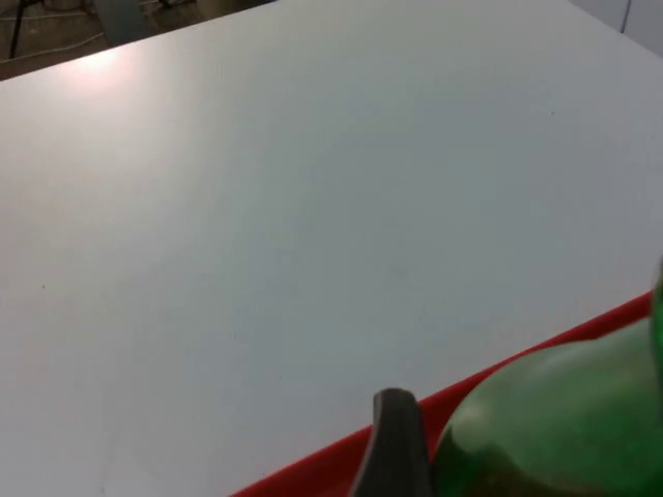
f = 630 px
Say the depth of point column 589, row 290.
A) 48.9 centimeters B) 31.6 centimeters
B

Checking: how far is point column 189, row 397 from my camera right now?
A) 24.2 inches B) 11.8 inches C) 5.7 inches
B

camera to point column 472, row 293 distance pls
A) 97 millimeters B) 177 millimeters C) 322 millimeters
C

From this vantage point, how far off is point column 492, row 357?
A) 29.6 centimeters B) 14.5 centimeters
A

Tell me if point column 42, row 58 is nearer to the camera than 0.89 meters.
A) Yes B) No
B

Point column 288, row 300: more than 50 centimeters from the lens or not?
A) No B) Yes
A

